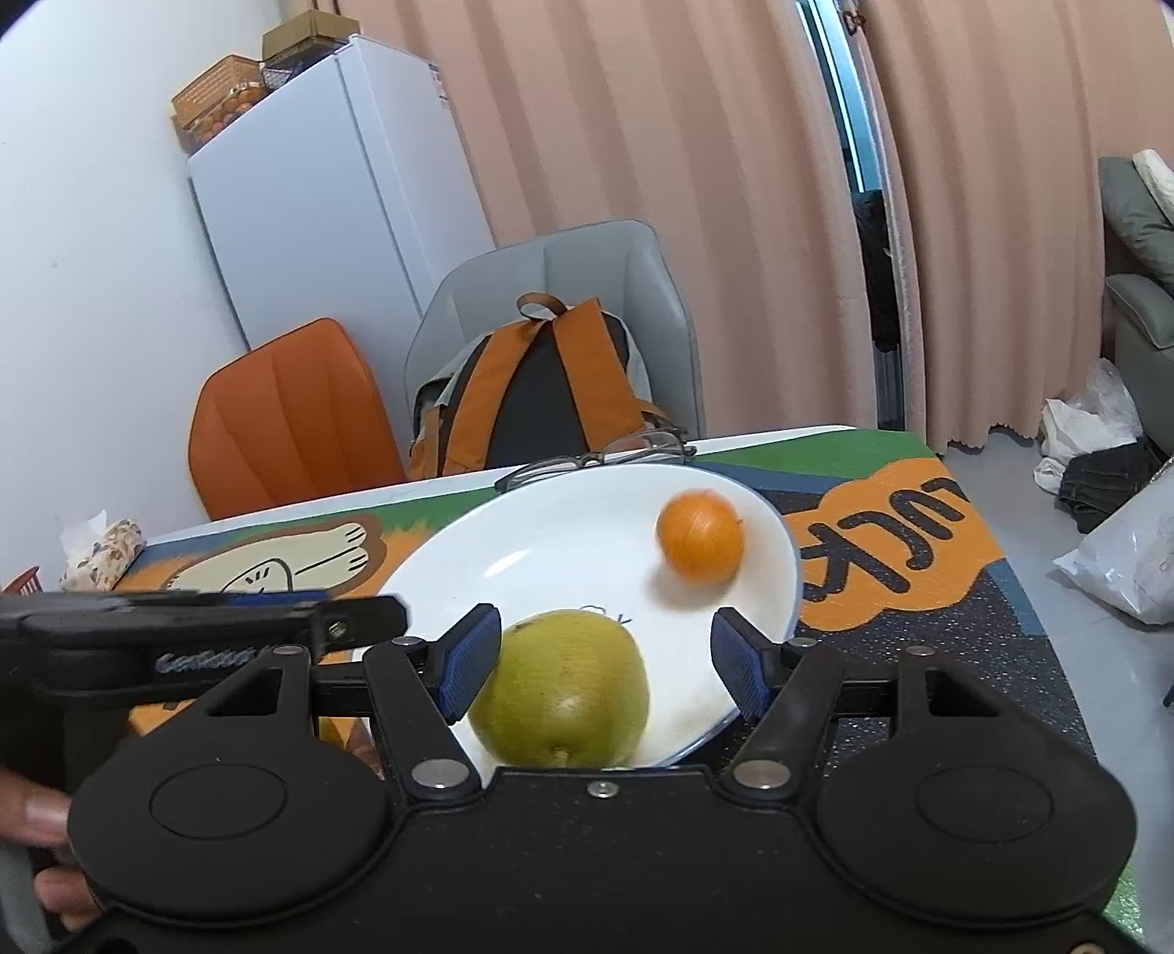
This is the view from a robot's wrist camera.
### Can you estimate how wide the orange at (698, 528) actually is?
The width across the orange at (698, 528) works out to 4 centimeters.

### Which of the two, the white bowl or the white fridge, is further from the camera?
For the white bowl versus the white fridge, the deeper object is the white fridge.

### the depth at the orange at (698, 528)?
Seen from the camera, the orange at (698, 528) lies at a depth of 24 centimeters.

